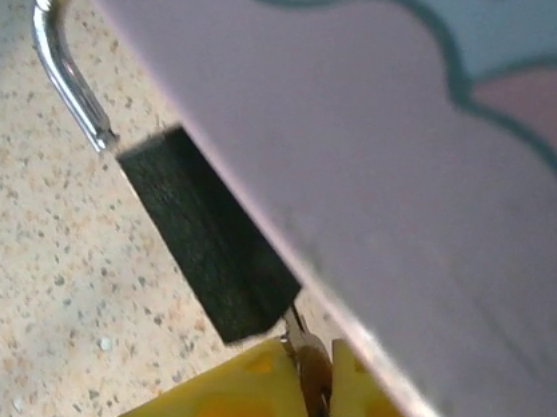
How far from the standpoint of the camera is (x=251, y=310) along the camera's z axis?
0.241 feet

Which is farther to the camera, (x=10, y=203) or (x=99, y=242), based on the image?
(x=10, y=203)

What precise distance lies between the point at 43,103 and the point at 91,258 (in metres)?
0.070

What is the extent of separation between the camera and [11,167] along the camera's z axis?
198mm

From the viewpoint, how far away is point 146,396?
5.42 inches

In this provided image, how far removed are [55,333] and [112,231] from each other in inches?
1.42

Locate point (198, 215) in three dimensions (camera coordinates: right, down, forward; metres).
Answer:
(-0.011, 0.001, 0.072)

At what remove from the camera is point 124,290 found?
0.150 metres

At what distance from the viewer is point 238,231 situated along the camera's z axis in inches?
2.90

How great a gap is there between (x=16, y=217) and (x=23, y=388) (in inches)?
2.27

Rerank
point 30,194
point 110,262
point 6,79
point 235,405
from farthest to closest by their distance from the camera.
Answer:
point 6,79 → point 30,194 → point 110,262 → point 235,405

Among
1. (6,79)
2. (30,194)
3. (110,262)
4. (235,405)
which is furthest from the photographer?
(6,79)

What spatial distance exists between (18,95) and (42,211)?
0.184 feet

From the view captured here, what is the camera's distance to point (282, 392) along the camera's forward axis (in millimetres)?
73

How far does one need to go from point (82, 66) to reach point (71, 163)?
0.036 metres

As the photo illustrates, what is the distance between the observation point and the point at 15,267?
0.183 metres

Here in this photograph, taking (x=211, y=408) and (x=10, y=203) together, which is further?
(x=10, y=203)

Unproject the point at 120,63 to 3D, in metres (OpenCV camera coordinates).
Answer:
(-0.052, -0.048, 0.173)

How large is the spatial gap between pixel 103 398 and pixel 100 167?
68 mm

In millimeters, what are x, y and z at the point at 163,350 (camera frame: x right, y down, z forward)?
(-29, 36, 137)

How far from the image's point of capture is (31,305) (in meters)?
0.173

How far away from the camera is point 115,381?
145mm

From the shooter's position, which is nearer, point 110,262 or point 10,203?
point 110,262
